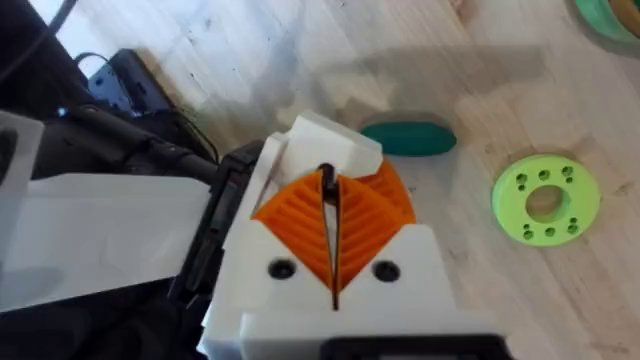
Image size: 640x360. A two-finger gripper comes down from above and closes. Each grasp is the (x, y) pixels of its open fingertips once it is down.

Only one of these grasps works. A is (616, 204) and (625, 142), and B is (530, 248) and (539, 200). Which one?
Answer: B

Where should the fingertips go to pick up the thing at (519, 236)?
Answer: [[494, 233], [537, 199]]

